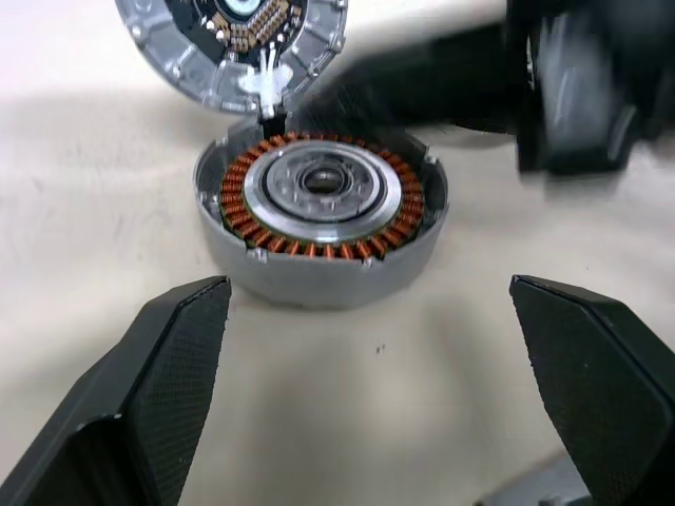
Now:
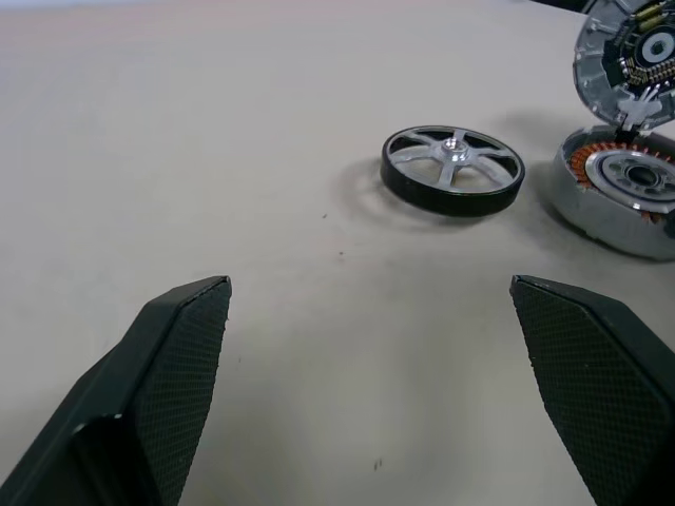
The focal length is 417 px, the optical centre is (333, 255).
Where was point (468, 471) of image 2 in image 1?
[469, 348]
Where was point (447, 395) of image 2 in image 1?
[457, 285]
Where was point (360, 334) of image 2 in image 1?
hidden
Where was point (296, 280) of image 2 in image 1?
hidden
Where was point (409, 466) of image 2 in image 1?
[413, 340]
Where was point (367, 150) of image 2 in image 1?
hidden
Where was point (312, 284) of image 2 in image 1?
hidden
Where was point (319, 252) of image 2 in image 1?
hidden
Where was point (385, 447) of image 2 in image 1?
[392, 322]
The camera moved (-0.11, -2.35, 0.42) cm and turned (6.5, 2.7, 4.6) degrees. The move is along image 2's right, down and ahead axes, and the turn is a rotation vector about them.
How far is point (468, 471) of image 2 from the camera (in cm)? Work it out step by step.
Same point in image 1: (469, 348)
Lens distortion: small
Corrected for the turn = (469, 348) rotated by (-6.5, -2.7, -4.6) degrees = (460, 387)
Parallax in y = 387 − 471 = -84 px
Pixels from centre = 387 − 255 = 132 px
Depth = (focal length × move down − pixels from centre × move ahead) ÷ parallax = (417 × (-2.35) − 132 × 0.42) ÷ (-84) = (-979.95 − 55.44) ÷ (-84) = -1035.39 ÷ (-84) = 12.3 cm
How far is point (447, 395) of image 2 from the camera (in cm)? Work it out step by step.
Same point in image 1: (457, 285)
Lens distortion: small
Corrected for the turn = (457, 285) rotated by (-6.5, -2.7, -4.6) degrees = (441, 323)
Parallax in y = 323 − 395 = -72 px
Pixels from centre = 323 − 255 = 68 px
Depth = (focal length × move down − pixels from centre × move ahead) ÷ parallax = (417 × (-2.35) − 68 × 0.42) ÷ (-72) = (-979.95 − 28.56) ÷ (-72) = -1008.51 ÷ (-72) = 14.0 cm
